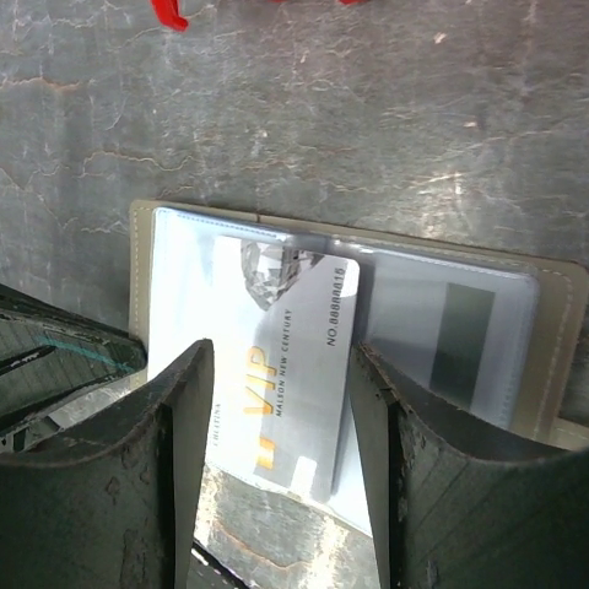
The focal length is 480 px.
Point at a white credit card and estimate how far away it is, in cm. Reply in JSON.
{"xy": [271, 301], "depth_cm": 16.7}
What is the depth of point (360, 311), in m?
0.158
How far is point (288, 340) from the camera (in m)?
0.166
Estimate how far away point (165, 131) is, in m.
0.197
